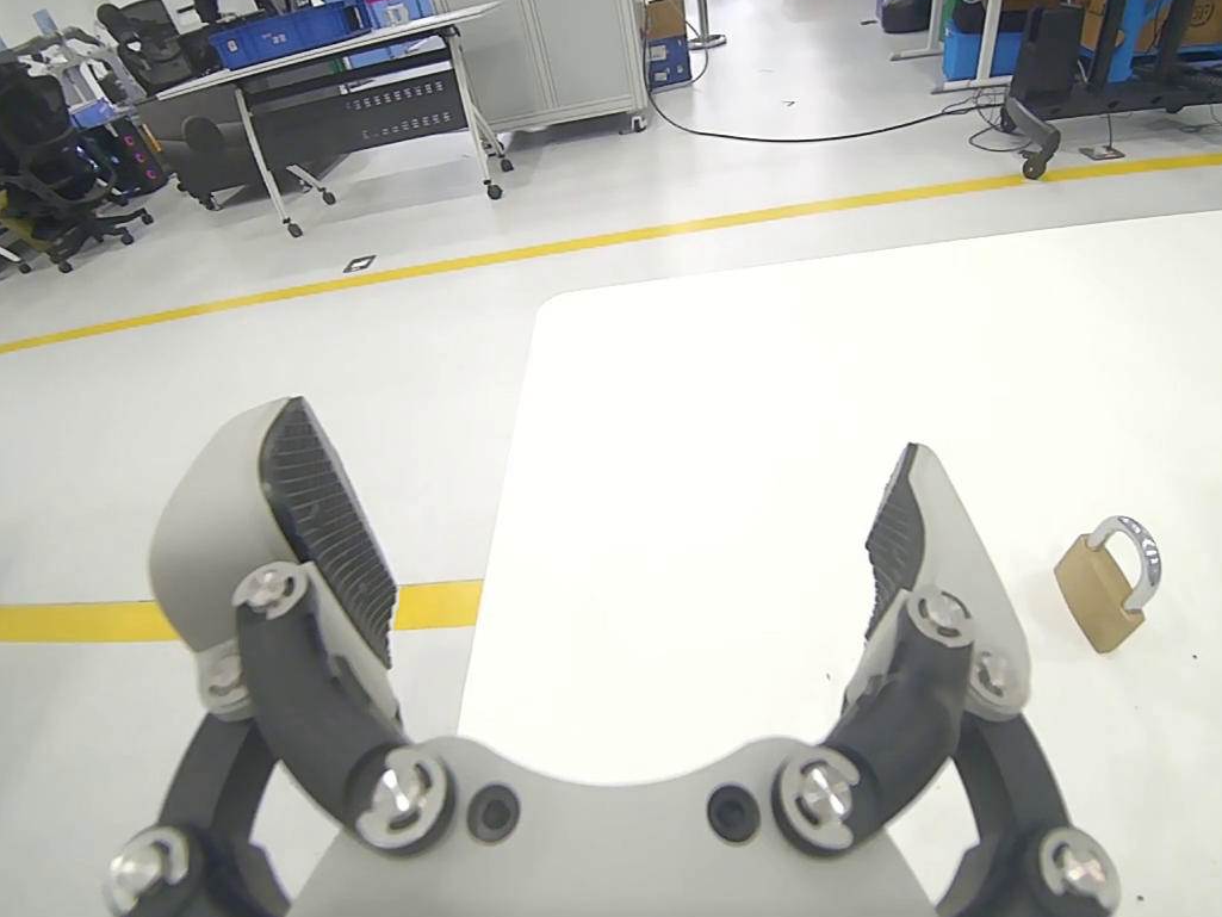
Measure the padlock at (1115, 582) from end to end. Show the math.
True size ≈ 4.3 cm
Opposite edges: (1085, 534), (1142, 623)
Apparent size = √((1142 - 1085)² + (623 - 534)²) = 106 px
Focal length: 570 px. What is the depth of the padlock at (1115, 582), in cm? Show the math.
Distance from the camera = focal length × true size / apparent size = 570 × 4.3 / 106 = 23.1 cm
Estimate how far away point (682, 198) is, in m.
2.359
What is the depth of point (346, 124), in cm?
268.7
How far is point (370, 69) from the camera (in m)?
2.535
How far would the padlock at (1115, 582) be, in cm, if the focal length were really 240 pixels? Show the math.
Distance from the camera = focal length × true size / apparent size = 240 × 4.3 / 106 = 9.7 cm
